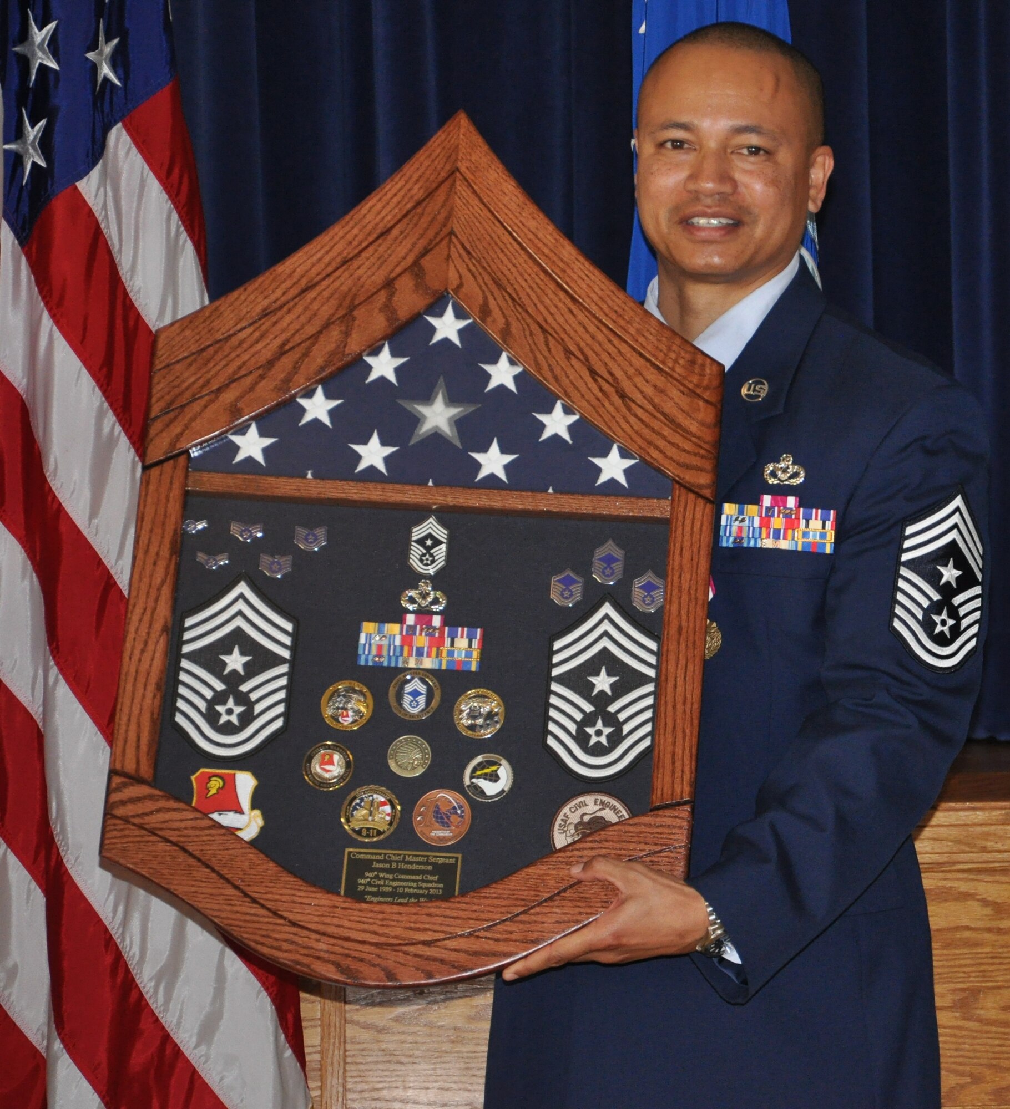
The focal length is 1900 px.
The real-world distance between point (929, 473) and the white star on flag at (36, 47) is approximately 0.9 metres.
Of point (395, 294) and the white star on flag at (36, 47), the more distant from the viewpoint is the white star on flag at (36, 47).
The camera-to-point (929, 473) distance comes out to 1.2 metres.
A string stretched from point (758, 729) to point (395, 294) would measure 0.4 metres.
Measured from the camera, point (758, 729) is 1.3 metres away.
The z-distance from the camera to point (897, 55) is 2.2 metres.
